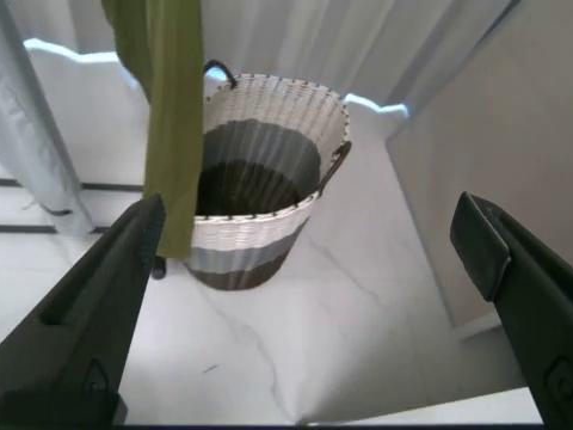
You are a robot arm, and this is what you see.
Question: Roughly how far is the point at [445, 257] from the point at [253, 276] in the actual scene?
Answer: Around 0.70 meters

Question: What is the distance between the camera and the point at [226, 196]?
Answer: Around 1.19 meters

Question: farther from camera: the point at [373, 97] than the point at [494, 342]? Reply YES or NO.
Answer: YES

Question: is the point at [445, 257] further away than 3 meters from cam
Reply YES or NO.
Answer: NO

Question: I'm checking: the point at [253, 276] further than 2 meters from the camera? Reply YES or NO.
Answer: NO

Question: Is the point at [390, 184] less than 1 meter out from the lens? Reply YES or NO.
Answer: NO

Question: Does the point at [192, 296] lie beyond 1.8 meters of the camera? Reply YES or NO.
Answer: NO

